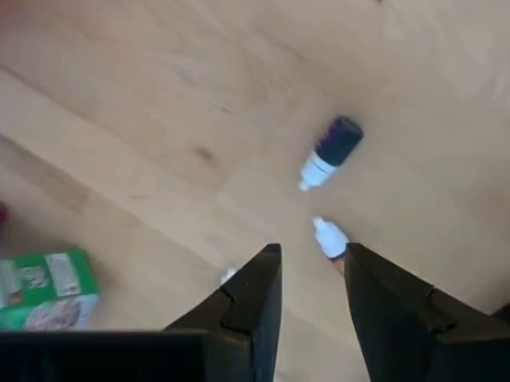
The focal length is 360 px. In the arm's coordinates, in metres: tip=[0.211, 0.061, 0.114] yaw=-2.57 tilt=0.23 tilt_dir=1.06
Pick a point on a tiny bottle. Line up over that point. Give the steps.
Tiny bottle: pixel (330, 148)
Going straight down, the gripper lands at: (333, 152)
Gap right in the picture ~ -0.002 m
Gap up in the picture ~ 0.002 m
Picture right, in the arm's axes = (cos(yaw), sin(yaw)) = (cos(-2.57), sin(-2.57)) = (-0.841, -0.541)
Picture up, in the arm's axes = (-sin(yaw), cos(yaw)) = (0.541, -0.841)
Move = gap right * picture right + gap up * picture up = -0.002 * (-0.841, -0.541) + 0.002 * (0.541, -0.841) = (0.003, -0.001) m
Target = tip + move = (0.211, 0.061) + (0.003, -0.001) = (0.214, 0.060) m
Length of the move = sqrt(0.003**2 + (-0.001)**2) = 0.003 m
Lined up to begin with (within 0.02 m)? 0.003 < 0.02, so yes
